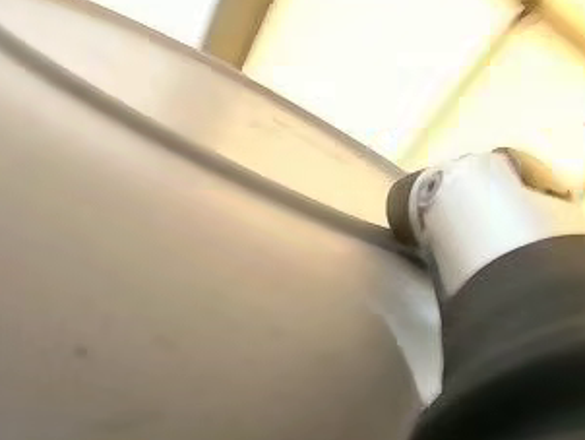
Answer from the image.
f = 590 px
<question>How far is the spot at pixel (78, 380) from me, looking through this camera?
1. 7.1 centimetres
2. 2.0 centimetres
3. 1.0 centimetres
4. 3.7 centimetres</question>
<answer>1</answer>
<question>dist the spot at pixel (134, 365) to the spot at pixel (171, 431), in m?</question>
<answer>0.010 metres</answer>
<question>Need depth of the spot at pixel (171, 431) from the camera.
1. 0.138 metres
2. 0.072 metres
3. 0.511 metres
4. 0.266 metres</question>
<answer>2</answer>
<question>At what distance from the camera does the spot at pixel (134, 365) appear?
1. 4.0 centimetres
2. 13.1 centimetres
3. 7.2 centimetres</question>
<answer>3</answer>
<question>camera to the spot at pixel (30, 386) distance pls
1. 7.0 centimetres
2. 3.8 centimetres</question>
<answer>1</answer>
